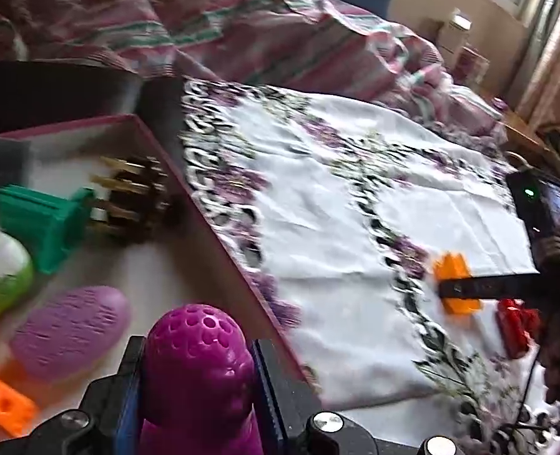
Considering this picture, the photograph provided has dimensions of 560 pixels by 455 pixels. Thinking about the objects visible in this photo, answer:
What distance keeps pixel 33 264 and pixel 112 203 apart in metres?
0.065

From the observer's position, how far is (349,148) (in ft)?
1.642

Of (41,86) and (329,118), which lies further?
(329,118)

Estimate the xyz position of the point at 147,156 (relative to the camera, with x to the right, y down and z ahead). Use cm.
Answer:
(-11.2, -6.2, 31.1)

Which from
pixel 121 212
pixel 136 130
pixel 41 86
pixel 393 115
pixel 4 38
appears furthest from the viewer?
pixel 393 115

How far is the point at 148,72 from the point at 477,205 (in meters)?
0.574

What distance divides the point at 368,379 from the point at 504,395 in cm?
16.2

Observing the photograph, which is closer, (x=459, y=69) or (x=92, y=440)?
(x=92, y=440)

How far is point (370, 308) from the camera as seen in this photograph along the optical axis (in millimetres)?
300

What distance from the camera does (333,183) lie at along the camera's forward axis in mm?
419

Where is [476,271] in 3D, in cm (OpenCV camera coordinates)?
(23.7, 4.8, 41.2)

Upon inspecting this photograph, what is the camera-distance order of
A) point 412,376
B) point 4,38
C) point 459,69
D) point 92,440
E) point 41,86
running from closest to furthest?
point 92,440
point 412,376
point 41,86
point 4,38
point 459,69

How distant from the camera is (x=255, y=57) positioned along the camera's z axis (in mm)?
684

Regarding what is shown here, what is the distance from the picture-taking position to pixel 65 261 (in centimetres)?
22.6

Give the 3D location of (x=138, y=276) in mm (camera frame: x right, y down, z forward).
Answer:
(-92, 33, 240)

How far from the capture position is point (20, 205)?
0.670 ft

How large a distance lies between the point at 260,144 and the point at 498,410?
0.364 metres

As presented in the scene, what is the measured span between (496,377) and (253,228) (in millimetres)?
266

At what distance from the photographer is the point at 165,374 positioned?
0.089m

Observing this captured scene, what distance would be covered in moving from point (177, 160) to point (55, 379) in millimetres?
237

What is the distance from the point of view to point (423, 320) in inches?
12.41

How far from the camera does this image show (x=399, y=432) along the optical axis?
22.6 centimetres

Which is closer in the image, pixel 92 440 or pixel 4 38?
pixel 92 440
